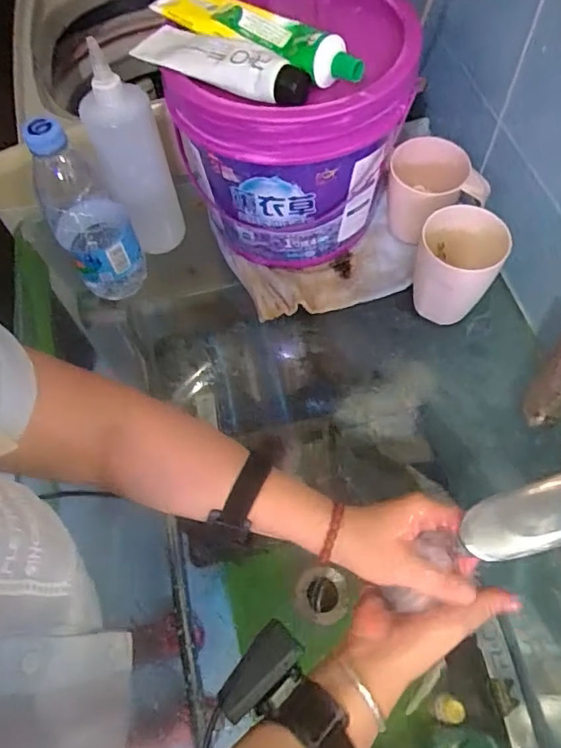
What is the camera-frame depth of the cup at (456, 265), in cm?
51.6
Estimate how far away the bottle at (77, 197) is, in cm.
50.9
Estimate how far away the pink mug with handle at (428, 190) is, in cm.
55.7
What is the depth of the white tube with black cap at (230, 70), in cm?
43.2
